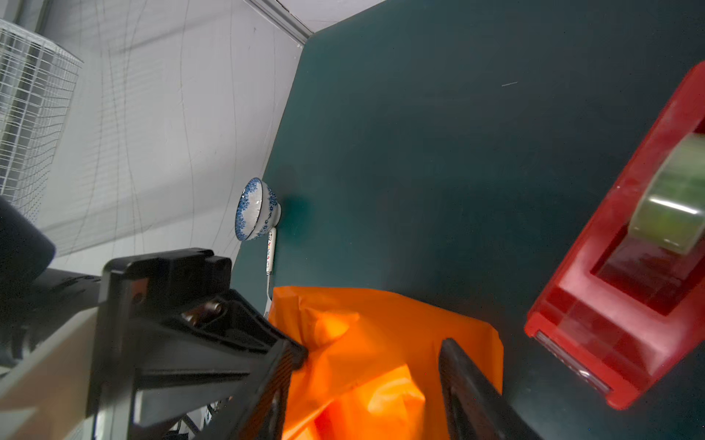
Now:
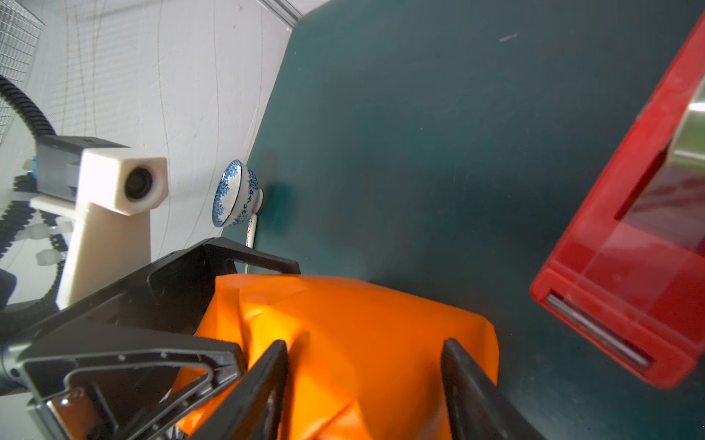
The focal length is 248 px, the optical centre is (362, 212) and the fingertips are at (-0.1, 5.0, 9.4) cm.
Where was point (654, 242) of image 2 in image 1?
[619, 295]
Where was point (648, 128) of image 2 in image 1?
[614, 206]
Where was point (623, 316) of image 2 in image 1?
[592, 354]
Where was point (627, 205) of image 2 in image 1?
[600, 263]
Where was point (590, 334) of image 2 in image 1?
[569, 364]
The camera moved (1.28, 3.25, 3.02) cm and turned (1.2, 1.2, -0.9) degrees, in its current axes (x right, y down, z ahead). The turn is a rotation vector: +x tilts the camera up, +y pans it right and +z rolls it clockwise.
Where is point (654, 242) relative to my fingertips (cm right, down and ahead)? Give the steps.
Match in image 1: (619, 295)
Lens distortion: small
With the camera's turn undone = (619, 295) rotated by (-1.2, -1.2, 0.9) degrees = (609, 303)
Disparity in y = 303 − 242 = 61 px
Pixels from centre = 303 − 212 = 91 px
Depth = (focal length × move down − pixels from centre × move ahead) ÷ disparity = (248 × 3.25 − 91 × 3.02) ÷ 61 = (806 − 274.82) ÷ 61 = 531.18 ÷ 61 = 8.7 cm
Right of the camera = (x − centre x) × depth ÷ focal length = (654 − 362) × 8.7 ÷ 248 = 10.2 cm
Down from the camera = (y − centre y) × depth ÷ focal length = (242 − 212) × 8.7 ÷ 248 = 1.1 cm
From the fingertips = (right, down, depth) − fingertips = (10.2, 1.1, 8.7) − (-0.1, 5.0, 9.4) = (10.3, -3.9, -0.7) cm
Between the fingers? no
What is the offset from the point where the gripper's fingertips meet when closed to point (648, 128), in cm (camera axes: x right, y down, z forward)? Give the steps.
Match in image 1: (614, 206)
Lens distortion: small
With the camera's turn undone = (614, 206) rotated by (-1.2, -1.2, 0.9) degrees = (604, 215)
Disparity in y = 215 − 128 = 87 px
Pixels from centre = 215 − 212 = 3 px
Depth = (focal length × move down − pixels from centre × move ahead) ÷ disparity = (248 × 3.25 − 3 × 3.02) ÷ 87 = (806 − 9.06) ÷ 87 = 796.94 ÷ 87 = 9.2 cm
Right of the camera ≈ 10.6 cm
Down from the camera ≈ -2.9 cm
From the fingertips = (right, down, depth) − fingertips = (10.6, -2.9, 9.2) − (-0.1, 5.0, 9.4) = (10.7, -7.9, -0.2) cm
Between the fingers? no
